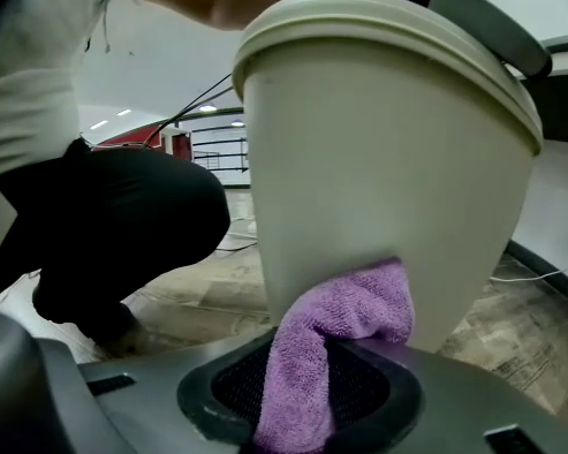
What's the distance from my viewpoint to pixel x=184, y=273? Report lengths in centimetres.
51.2 centimetres
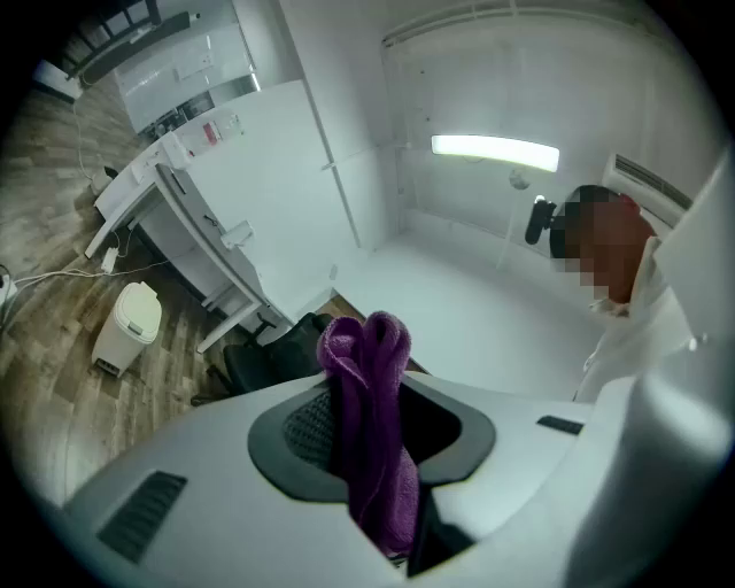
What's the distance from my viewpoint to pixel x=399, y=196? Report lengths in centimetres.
268.1 centimetres
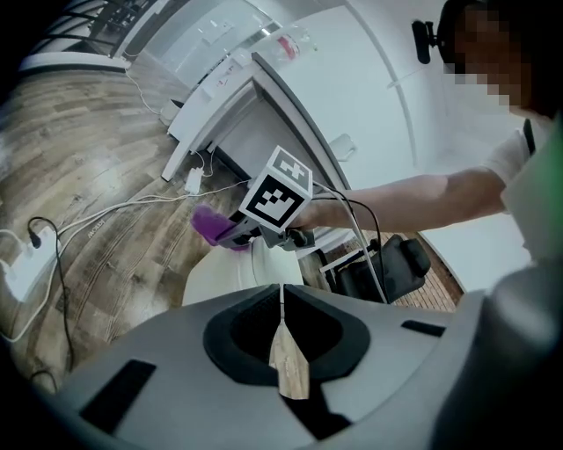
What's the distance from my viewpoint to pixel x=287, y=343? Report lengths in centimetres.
61.5 centimetres
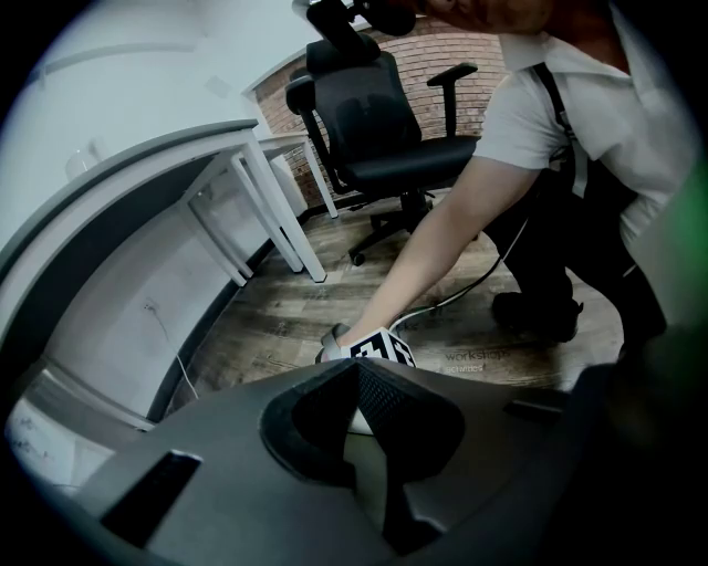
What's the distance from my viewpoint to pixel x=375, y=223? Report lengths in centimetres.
106.3 centimetres
